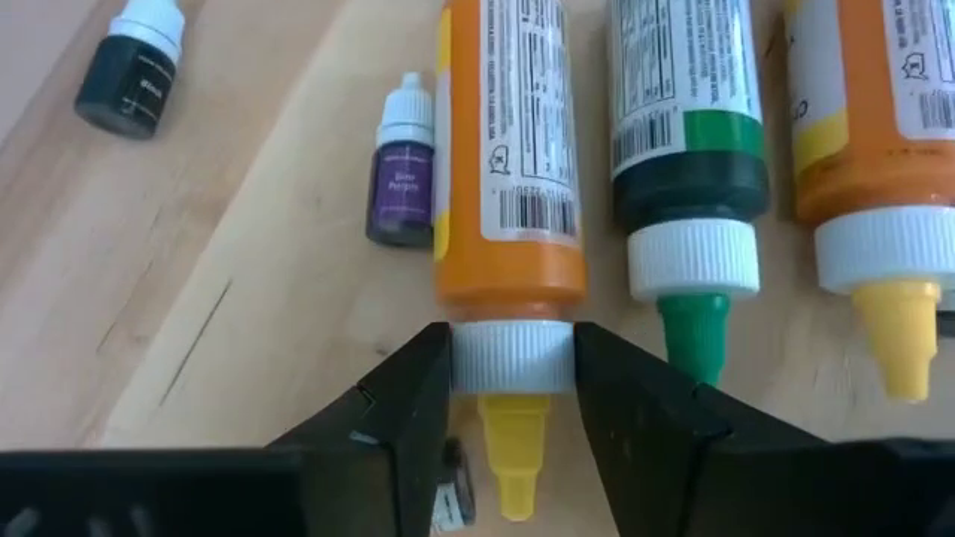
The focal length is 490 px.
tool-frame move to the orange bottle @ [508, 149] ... 0 cm to the left; 4 cm up; 1 cm forward.
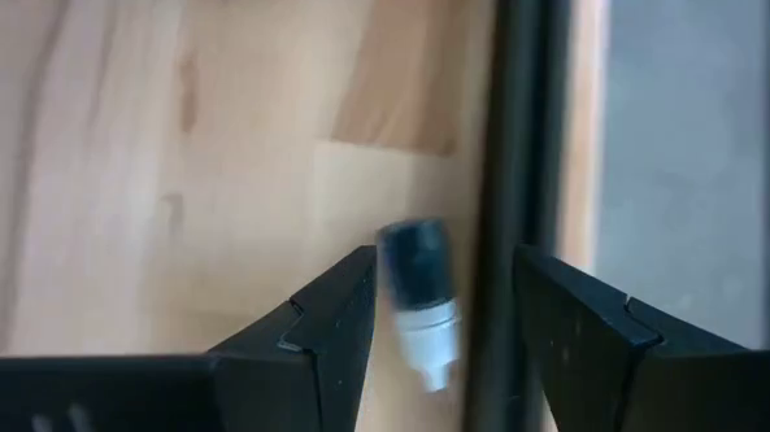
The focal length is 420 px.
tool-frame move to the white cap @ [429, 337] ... 1 cm to the left; 2 cm down; 0 cm forward.
